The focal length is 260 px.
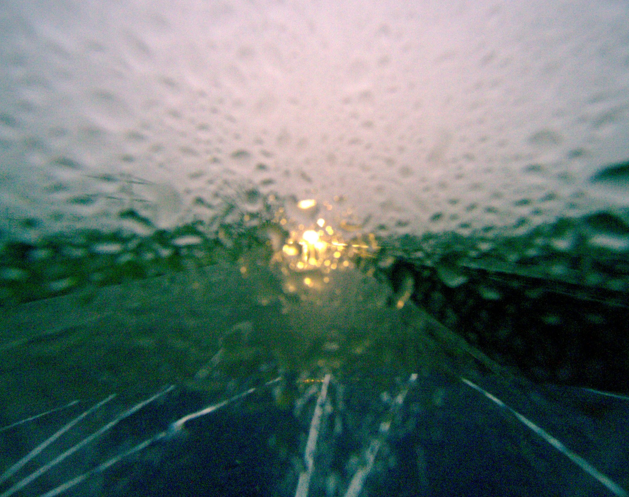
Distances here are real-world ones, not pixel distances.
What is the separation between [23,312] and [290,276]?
9.06 m

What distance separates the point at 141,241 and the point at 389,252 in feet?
224

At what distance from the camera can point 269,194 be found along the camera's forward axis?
5528 cm

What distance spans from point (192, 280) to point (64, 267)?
1217 inches

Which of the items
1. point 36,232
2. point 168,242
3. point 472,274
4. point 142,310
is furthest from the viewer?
point 168,242

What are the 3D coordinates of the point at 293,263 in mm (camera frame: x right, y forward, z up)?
(-1641, 21454, -1234)

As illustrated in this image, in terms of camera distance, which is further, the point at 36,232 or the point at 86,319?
the point at 36,232

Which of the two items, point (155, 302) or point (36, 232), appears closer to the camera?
point (155, 302)

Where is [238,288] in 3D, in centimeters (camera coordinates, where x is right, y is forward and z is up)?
(-297, 1034, -155)

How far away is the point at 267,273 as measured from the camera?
14819mm

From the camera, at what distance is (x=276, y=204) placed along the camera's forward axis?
62766 mm

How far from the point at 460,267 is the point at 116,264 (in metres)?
42.5

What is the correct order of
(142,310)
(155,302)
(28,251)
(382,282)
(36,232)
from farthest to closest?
(36,232) → (28,251) → (382,282) → (155,302) → (142,310)

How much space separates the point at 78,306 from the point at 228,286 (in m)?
4.50

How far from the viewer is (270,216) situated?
54.1m

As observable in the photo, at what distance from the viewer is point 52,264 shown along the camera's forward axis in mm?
35689

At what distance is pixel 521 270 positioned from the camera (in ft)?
14.1

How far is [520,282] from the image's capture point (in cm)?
1026

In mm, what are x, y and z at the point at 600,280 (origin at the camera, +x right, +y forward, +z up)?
(3540, 2981, -393)

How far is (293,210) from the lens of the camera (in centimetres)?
6402

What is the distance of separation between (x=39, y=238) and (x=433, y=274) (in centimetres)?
7140

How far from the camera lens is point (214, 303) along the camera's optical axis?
7.70 meters

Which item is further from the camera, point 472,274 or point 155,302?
point 155,302
